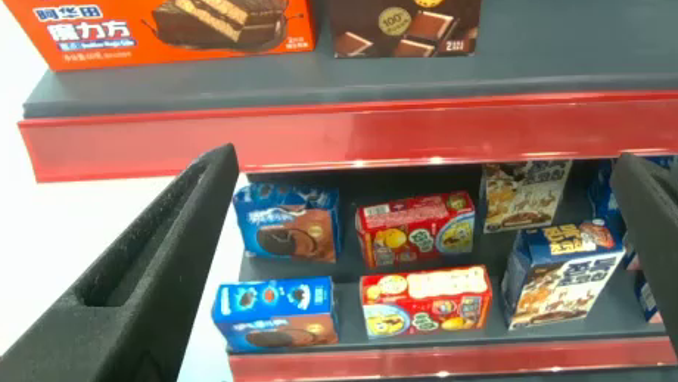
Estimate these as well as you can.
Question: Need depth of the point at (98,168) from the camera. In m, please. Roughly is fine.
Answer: 0.31 m

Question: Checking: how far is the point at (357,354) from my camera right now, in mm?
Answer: 586 mm

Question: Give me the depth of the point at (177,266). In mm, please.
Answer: 97 mm

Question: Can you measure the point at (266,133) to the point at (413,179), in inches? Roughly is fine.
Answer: 15 in

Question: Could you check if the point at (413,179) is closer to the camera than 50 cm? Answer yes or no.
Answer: no

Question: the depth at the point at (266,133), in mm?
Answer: 288 mm

